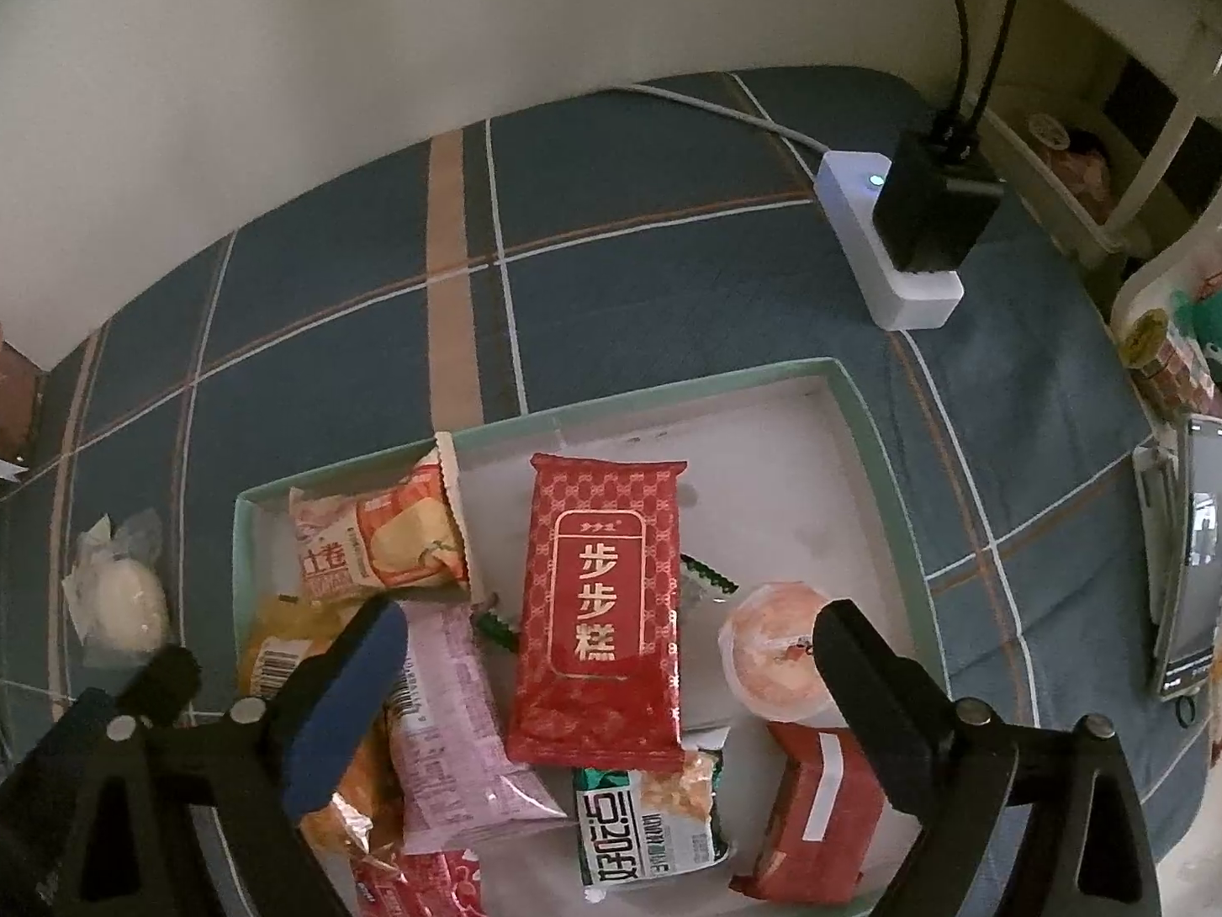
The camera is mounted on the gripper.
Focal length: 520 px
Determine the physical width of the red packet seen at (x=598, y=670). Use mm. Roughly is fine.
about 53 mm
Of the two, the tray seen at (x=780, y=442) and the green cracker packet seen at (x=645, y=826), which is closest to the camera?
the green cracker packet
The red packet seen at (x=598, y=670) is how far from the camera? Use mm. Roughly is fine.
about 163 mm
